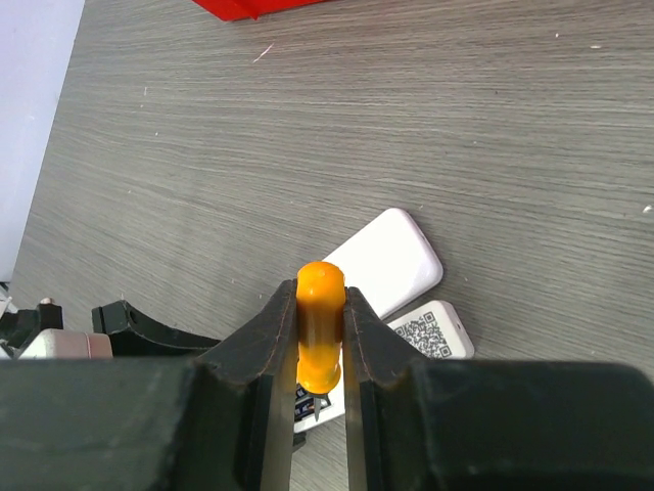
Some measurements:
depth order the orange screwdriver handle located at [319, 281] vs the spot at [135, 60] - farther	spot at [135, 60]
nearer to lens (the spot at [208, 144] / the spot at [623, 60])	spot at [623, 60]
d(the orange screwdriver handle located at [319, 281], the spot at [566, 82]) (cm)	19.0
